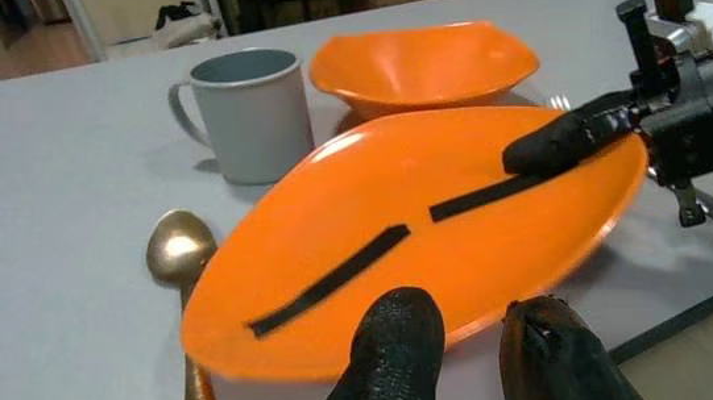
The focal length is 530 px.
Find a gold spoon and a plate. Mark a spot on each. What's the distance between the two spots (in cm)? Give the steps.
Gold spoon: pixel (179, 249), depth: about 31.0 cm
Plate: pixel (367, 186), depth: about 34.0 cm
Gap in the image plane: about 11.4 cm
Depth gap = 34.0 - 31.0 = 3.0 cm
Straight-line distance = sqrt(gap in the image plane^2 + depth gap^2) = sqrt(11.4^2 + 3.0^2) = 11.8 cm
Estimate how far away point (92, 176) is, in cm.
43.5
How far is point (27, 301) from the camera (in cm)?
31.7
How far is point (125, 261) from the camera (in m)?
0.341
